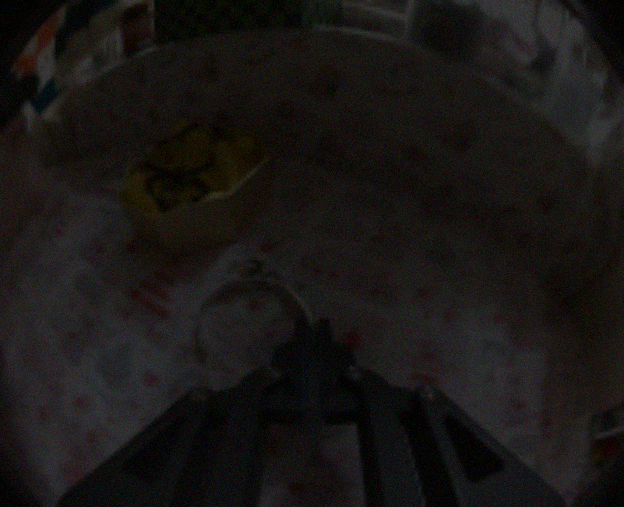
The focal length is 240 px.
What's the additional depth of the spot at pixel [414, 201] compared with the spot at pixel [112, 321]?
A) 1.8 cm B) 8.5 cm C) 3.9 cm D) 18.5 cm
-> B) 8.5 cm
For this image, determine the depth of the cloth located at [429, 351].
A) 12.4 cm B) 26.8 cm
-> A) 12.4 cm
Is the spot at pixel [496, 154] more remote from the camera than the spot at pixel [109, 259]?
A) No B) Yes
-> B) Yes
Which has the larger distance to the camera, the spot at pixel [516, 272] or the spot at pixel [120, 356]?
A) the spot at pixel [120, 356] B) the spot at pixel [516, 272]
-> B) the spot at pixel [516, 272]
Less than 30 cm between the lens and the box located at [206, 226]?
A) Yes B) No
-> A) Yes
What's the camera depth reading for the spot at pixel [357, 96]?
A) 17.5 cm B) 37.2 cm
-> A) 17.5 cm
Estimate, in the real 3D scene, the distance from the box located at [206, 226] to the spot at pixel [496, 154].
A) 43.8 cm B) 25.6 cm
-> B) 25.6 cm
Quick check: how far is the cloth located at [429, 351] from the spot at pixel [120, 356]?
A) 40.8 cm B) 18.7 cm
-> B) 18.7 cm
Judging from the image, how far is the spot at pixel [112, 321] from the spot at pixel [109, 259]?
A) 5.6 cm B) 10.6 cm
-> A) 5.6 cm
